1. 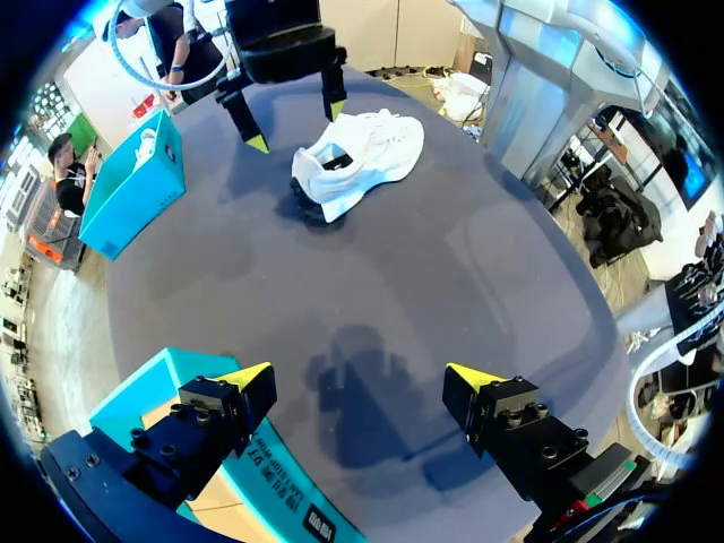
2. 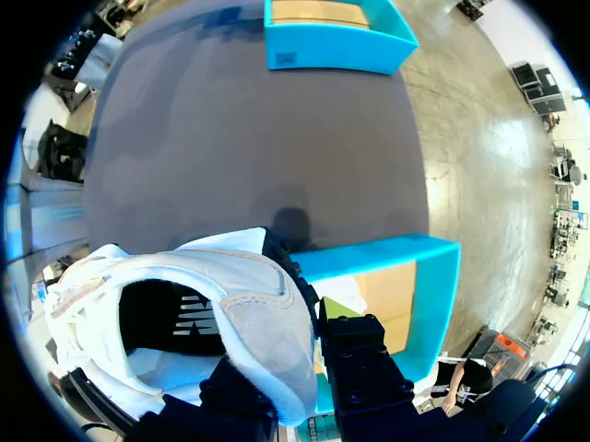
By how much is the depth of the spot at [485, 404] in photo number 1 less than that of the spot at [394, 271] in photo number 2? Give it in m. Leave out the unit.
0.334
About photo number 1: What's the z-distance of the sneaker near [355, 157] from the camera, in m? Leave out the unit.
0.313
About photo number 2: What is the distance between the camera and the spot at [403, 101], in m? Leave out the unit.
0.360
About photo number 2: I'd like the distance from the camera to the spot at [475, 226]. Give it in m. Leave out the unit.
1.357
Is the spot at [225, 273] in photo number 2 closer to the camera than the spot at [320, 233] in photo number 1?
Yes.
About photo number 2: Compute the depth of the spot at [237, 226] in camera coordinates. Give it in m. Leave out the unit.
0.358
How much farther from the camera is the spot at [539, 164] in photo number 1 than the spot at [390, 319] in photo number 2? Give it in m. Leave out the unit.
0.185
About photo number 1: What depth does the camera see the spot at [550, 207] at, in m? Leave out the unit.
1.180
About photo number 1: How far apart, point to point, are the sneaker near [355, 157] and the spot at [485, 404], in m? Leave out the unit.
0.330
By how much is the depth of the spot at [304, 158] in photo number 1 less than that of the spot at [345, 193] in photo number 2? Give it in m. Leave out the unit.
0.087
